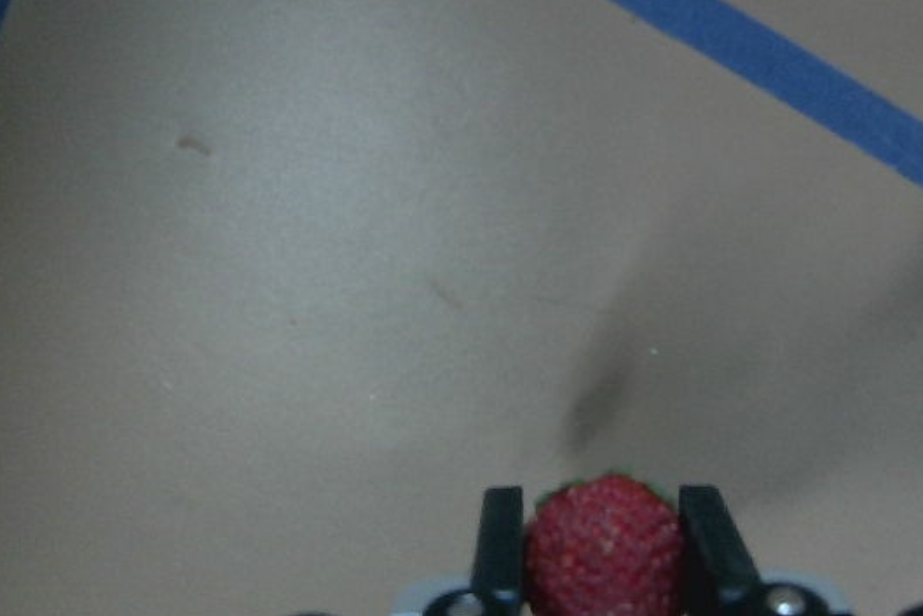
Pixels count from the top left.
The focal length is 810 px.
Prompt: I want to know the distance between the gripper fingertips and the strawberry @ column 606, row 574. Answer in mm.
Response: 27

